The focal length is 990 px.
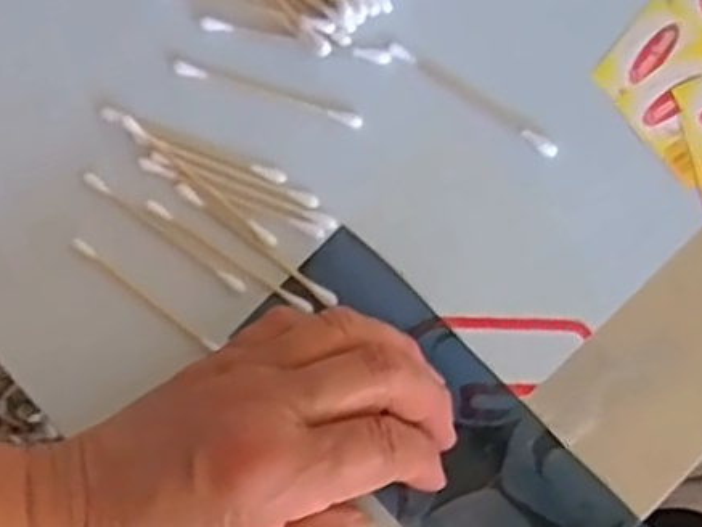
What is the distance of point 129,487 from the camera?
289 millimetres

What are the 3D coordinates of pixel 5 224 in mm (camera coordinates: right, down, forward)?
(-125, -14, 361)

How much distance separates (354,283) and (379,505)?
0.258 ft

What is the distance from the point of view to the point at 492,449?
1.133 feet

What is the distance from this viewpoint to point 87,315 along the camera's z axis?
35.4 centimetres

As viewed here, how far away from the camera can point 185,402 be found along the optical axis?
12.15 inches

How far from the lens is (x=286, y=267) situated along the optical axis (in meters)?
0.358

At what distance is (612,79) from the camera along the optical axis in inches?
14.70

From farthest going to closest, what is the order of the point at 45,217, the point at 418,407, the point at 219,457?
the point at 45,217, the point at 418,407, the point at 219,457

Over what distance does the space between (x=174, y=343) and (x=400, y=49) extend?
5.39 inches

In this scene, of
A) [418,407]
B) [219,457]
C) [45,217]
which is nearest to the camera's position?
[219,457]

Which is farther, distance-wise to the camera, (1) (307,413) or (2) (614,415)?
(2) (614,415)

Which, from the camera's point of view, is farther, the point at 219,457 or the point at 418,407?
the point at 418,407

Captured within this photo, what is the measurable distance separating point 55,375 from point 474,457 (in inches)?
5.86

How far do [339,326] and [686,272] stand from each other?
133mm

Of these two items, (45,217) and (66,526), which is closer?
(66,526)

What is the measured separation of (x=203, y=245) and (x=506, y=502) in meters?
0.140

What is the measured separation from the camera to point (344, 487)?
29.5 cm

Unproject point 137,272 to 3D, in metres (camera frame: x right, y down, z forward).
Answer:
(-0.077, 0.003, 0.358)

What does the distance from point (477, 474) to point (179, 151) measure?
0.158m

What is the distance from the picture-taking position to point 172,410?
1.011 feet

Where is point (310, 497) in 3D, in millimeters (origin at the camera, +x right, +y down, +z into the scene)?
(-12, 68, 289)

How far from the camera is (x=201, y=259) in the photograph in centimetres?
35.9
